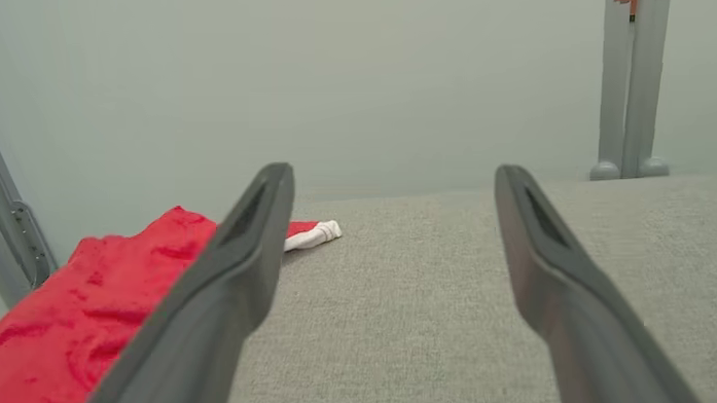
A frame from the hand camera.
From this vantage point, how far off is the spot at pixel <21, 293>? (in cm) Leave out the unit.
83.1
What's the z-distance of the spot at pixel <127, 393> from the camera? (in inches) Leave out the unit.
2.5
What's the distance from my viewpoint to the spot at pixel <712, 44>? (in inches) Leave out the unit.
24.5
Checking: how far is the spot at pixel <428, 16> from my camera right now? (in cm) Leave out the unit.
65.9
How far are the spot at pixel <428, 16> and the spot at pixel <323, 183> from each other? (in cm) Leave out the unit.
30.5
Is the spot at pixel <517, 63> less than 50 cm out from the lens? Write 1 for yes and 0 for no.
0
